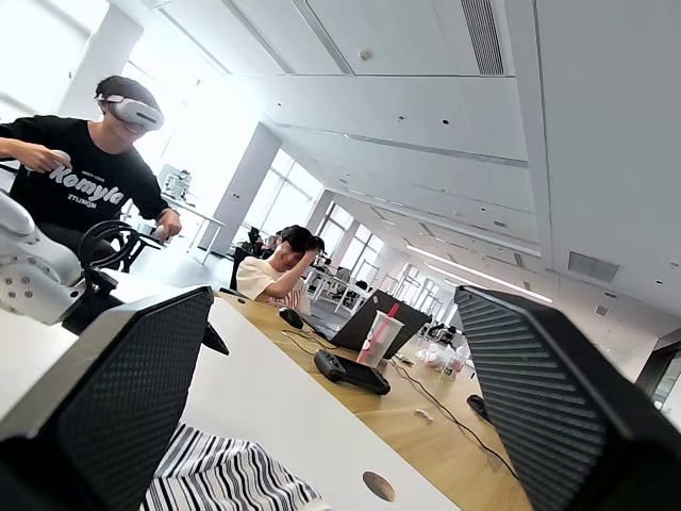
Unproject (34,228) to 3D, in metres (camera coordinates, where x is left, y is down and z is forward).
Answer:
(0.255, -0.040, 0.270)

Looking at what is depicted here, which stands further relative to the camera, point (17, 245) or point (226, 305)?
point (226, 305)

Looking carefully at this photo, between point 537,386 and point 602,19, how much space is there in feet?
7.473

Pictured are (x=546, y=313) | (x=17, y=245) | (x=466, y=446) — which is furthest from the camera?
(x=466, y=446)

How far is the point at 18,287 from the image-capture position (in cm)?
26.6

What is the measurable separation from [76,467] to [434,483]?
0.571 m

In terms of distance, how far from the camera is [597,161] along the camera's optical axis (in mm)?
2331

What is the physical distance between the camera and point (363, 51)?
2.596 metres

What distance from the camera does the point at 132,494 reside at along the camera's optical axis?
0.211 ft

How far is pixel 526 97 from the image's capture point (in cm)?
214.0

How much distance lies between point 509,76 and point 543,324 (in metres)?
2.729

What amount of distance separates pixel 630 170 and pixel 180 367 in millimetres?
3104

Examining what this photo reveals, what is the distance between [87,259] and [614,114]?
2.683m

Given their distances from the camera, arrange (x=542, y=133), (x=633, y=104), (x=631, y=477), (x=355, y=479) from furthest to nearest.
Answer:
(x=542, y=133)
(x=633, y=104)
(x=355, y=479)
(x=631, y=477)

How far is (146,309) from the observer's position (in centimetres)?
6.9

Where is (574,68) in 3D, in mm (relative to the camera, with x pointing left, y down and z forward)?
(-1336, -1171, 1814)

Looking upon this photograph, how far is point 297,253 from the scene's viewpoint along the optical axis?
55.31 inches

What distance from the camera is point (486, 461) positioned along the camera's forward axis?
0.701 metres

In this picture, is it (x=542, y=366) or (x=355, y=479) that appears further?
(x=355, y=479)

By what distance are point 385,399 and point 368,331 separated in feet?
0.908

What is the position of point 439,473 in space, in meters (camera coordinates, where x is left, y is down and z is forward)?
(-0.173, 0.332, 0.546)

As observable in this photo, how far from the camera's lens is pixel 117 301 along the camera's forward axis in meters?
0.332

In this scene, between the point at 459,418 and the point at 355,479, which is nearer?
the point at 355,479
